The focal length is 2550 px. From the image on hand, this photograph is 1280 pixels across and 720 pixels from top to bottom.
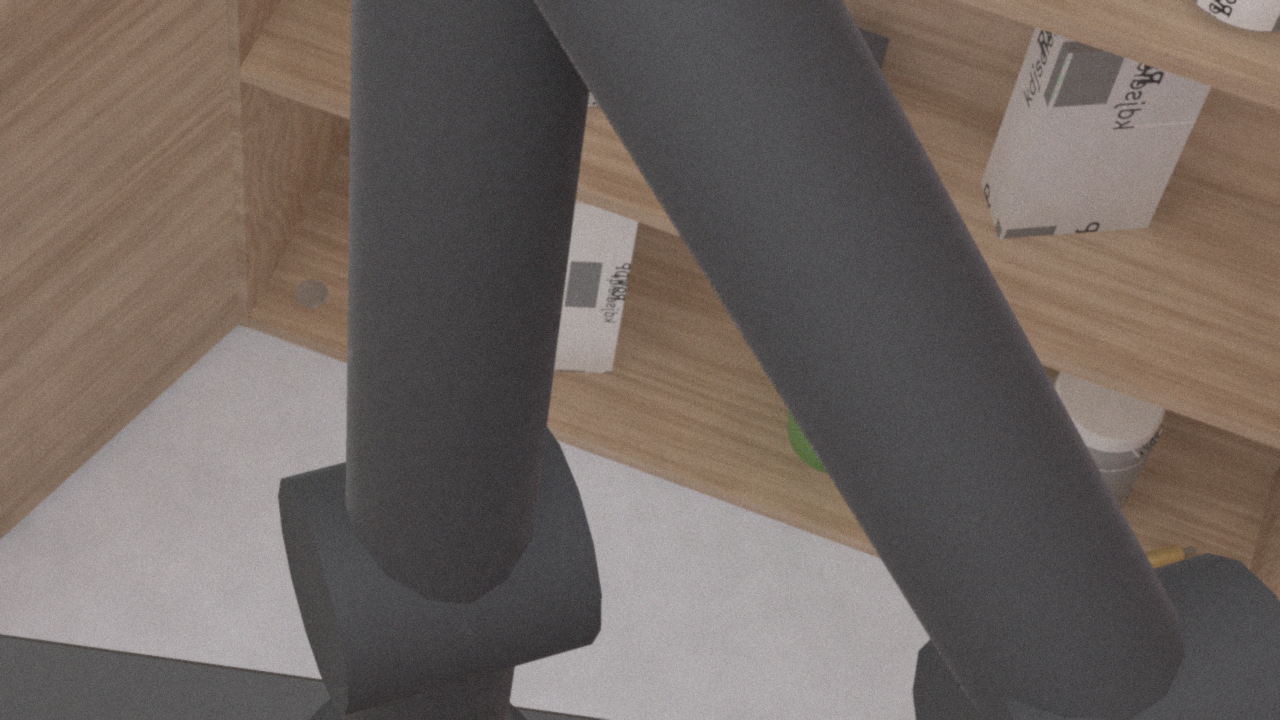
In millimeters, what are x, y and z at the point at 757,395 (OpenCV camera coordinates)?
(79, 24, 1721)

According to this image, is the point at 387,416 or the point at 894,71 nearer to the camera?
the point at 387,416

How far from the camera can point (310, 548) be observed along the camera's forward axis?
0.568 metres

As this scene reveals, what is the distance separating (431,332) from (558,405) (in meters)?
1.218

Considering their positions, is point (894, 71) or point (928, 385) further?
point (894, 71)

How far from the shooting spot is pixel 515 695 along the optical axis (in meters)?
1.590

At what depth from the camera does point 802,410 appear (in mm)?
439

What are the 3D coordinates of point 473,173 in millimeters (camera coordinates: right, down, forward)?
(-29, -32, 443)

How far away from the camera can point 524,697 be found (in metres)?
1.590

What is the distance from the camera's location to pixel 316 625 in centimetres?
58.8

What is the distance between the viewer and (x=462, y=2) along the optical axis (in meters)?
0.407

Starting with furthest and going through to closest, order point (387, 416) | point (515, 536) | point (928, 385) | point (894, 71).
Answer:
point (894, 71), point (515, 536), point (387, 416), point (928, 385)

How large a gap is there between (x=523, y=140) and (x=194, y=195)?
1.149 m

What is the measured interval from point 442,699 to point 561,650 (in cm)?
3.3

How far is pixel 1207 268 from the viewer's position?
1.494 meters

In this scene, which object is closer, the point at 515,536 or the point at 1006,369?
the point at 1006,369

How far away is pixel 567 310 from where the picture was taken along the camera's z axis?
1655 mm

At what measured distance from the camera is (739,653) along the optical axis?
1623 millimetres

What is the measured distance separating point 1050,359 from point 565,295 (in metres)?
0.342

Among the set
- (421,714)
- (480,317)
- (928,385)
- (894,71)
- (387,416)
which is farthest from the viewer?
(894,71)

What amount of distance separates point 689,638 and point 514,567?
41.99 inches

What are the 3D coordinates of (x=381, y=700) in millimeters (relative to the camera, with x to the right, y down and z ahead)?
(-59, 77, 579)

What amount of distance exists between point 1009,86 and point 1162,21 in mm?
282
